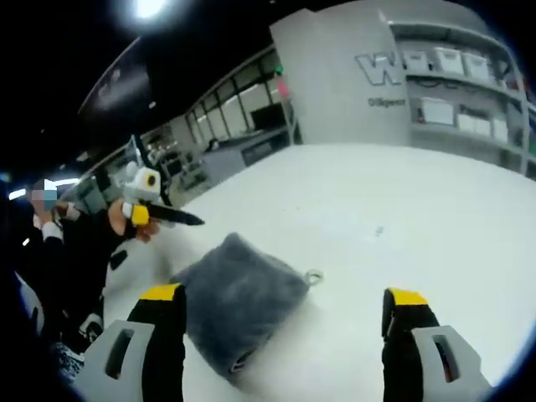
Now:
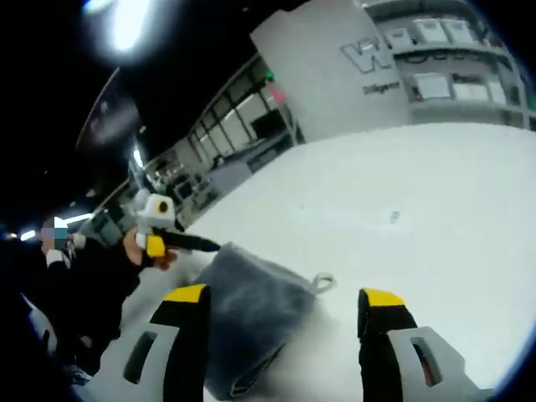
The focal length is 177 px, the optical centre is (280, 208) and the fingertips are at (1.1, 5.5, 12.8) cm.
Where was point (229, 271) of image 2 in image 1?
[233, 259]
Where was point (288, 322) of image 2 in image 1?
[287, 309]
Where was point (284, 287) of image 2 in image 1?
[284, 278]
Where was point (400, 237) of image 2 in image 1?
[387, 247]
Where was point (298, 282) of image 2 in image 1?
[296, 275]
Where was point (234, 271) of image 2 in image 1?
[238, 259]
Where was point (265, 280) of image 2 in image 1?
[266, 270]
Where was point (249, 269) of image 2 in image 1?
[254, 259]
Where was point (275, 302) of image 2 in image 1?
[278, 291]
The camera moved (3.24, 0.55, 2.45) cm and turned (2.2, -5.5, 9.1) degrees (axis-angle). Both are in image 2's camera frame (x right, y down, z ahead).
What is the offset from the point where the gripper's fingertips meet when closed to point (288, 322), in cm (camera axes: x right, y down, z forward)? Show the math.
In image 1: (287, 309)
Lens distortion: too large to triangulate
Estimated depth: about 13.6 cm
Right of the camera: about 0.8 cm
Down from the camera: about 10.3 cm
Offset = (right, down, depth) - fingertips = (0.8, 10.3, 13.6) - (1.1, 5.5, 12.8) = (-0.3, 4.8, 0.8) cm
Between the fingers? no
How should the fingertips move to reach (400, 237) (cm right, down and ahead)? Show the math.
In image 1: (387, 247)
Lens distortion: too large to triangulate
Estimated depth: about 19.9 cm
Right of the camera: about 16.4 cm
Down from the camera: about 3.9 cm
Offset = (right, down, depth) - fingertips = (16.4, 3.9, 19.9) - (1.1, 5.5, 12.8) = (15.3, -1.6, 7.1) cm
Between the fingers? no
